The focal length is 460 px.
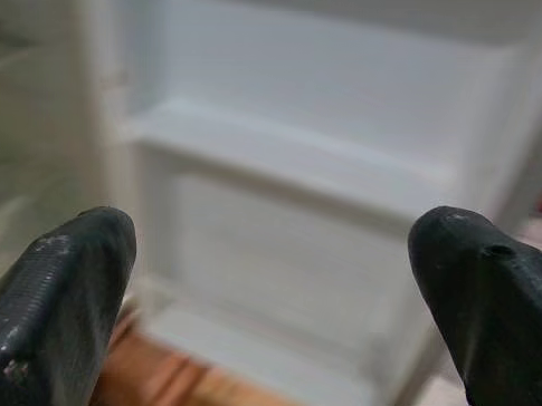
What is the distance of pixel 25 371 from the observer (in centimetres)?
5.7

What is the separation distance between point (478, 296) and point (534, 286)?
0.012 m

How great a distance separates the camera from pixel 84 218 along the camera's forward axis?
90mm

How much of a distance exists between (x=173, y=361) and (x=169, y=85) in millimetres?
516

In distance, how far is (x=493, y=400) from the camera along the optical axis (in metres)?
0.076

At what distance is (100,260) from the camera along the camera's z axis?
0.081 meters

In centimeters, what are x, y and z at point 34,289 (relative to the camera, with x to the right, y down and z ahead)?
(-3.3, 1.2, 6.2)

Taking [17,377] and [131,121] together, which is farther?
[131,121]

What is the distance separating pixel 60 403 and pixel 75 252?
0.074 feet

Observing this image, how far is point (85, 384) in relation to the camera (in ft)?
0.249

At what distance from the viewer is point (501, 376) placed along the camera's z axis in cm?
7.3

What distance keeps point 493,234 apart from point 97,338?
0.244 feet

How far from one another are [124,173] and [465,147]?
1.121ft

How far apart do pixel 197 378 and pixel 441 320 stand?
0.890 meters

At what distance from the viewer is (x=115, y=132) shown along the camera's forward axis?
46.3 centimetres

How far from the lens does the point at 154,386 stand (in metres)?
0.762

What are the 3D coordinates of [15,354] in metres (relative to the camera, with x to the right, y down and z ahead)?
(-0.032, 0.019, 0.055)

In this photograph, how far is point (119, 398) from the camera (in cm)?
80.4

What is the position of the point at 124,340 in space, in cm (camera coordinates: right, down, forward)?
(-25.9, 24.5, 78.9)
